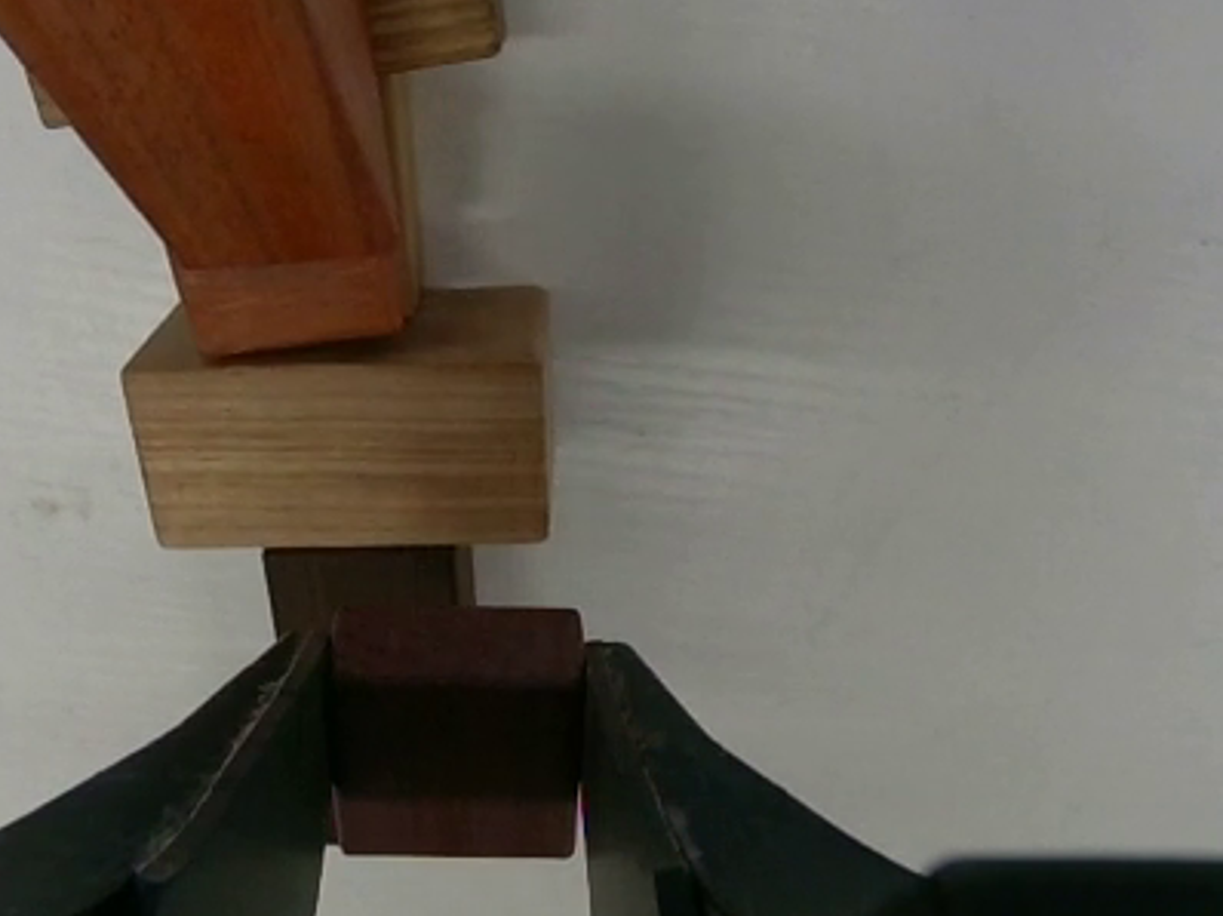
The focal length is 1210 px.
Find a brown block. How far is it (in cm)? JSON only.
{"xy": [459, 705], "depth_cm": 13.8}
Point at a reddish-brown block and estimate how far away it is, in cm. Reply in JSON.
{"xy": [198, 47], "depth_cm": 11.4}
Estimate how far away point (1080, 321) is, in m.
0.185
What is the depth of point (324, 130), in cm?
12.7
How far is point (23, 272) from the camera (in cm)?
19.1
